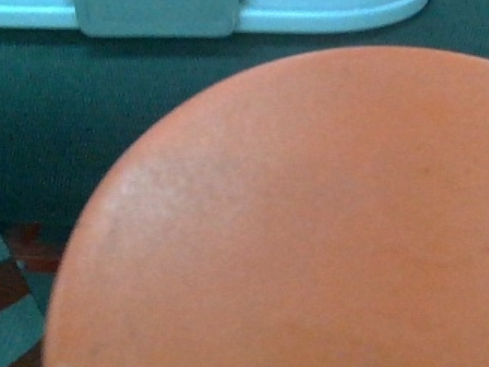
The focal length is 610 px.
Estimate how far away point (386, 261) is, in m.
0.061
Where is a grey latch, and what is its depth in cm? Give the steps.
Pixel: (125, 5)
Edges: (75, 4), (239, 4)
Apparent size = 239 - 75 = 164 px
True size ≈ 6.7 cm
Depth = focal length · true size / apparent size = 610 · 6.7 / 164 = 24.9 cm
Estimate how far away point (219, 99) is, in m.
0.077
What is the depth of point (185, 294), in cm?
6.1
